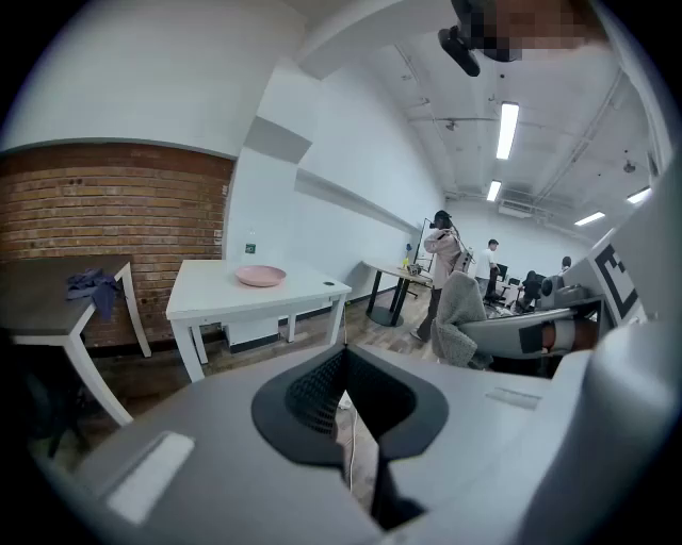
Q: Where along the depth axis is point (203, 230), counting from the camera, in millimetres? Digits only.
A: 868
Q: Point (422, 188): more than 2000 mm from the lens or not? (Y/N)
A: Y
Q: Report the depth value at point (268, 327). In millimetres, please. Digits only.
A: 1241
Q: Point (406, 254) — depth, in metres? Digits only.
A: 3.534
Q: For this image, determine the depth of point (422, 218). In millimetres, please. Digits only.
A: 3353
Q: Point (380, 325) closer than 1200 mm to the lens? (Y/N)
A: N
